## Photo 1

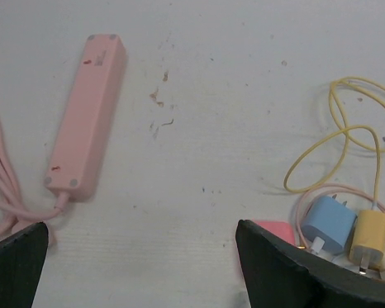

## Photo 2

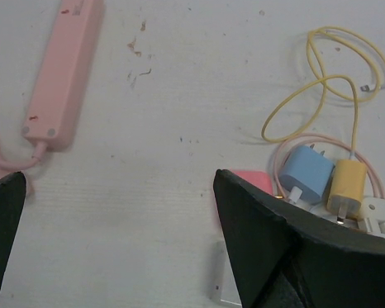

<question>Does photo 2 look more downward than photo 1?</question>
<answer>Yes</answer>
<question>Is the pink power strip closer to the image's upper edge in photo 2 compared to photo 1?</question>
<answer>Yes</answer>
